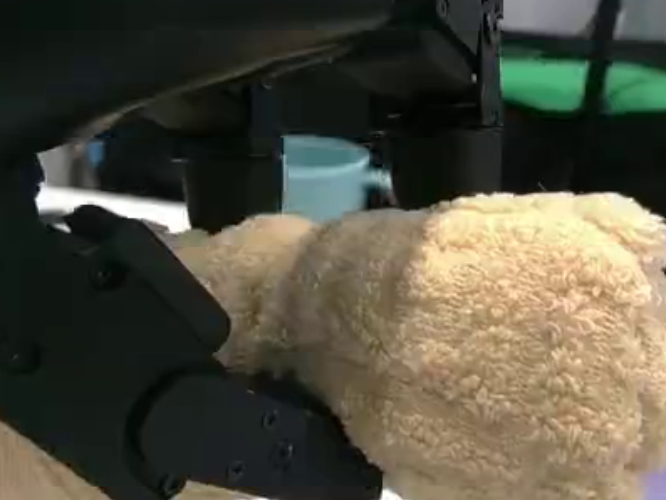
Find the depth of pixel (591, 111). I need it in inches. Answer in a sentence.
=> The camera is separated from pixel (591, 111) by 28.0in.
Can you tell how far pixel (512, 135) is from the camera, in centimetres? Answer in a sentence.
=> Along the camera's viewing axis, pixel (512, 135) is 76.2cm out.
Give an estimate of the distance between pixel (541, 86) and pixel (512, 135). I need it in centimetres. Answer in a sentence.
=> Going straight from pixel (541, 86) to pixel (512, 135) covers 7.0cm.
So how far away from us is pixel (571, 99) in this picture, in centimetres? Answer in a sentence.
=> The camera is separated from pixel (571, 99) by 73.1cm.
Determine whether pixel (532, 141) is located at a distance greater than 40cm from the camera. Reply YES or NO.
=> YES
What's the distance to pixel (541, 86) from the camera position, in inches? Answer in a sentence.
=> Pixel (541, 86) has a depth from the camera of 29.9in.
